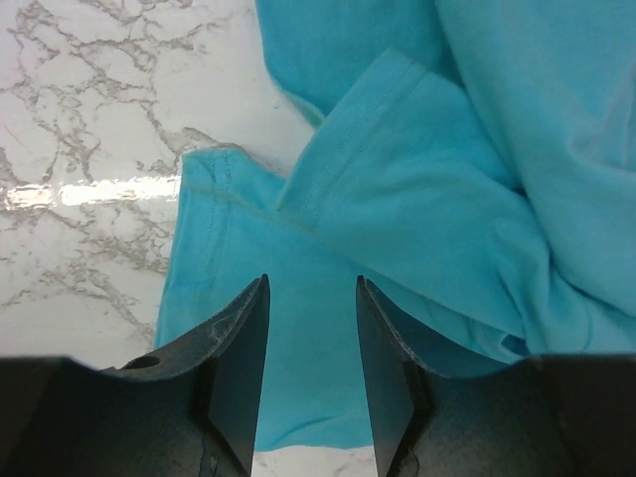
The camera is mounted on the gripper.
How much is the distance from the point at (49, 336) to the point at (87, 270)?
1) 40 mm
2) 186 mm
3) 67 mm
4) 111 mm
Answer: 1) 40 mm
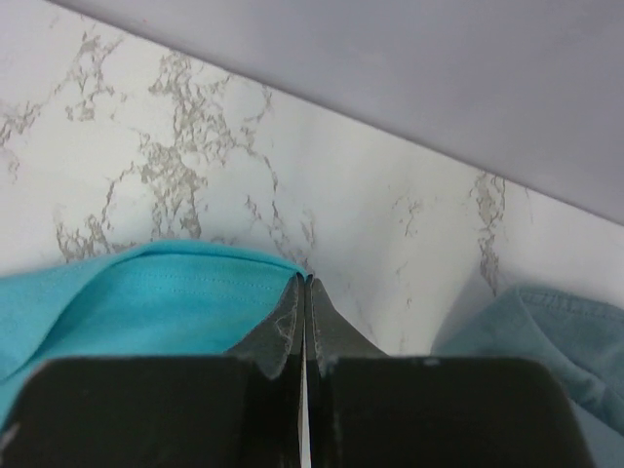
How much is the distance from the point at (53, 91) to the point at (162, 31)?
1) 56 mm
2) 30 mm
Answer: 1) 56 mm
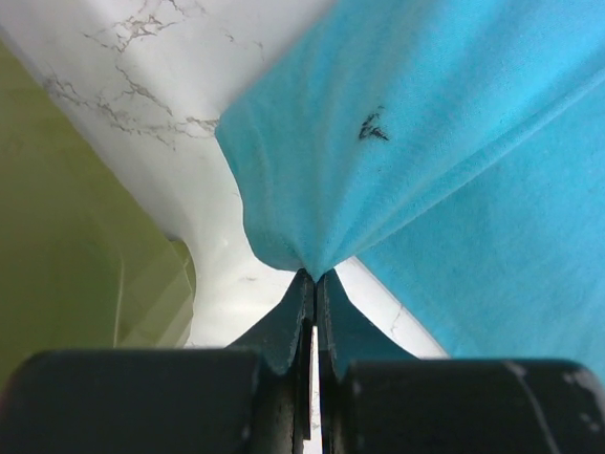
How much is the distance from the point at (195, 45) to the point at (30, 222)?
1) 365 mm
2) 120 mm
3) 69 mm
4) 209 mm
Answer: 2) 120 mm
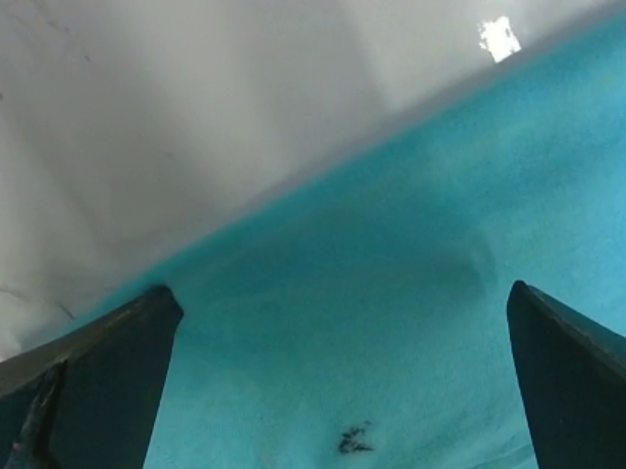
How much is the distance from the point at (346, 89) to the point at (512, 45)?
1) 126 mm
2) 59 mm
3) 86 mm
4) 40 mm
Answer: 4) 40 mm
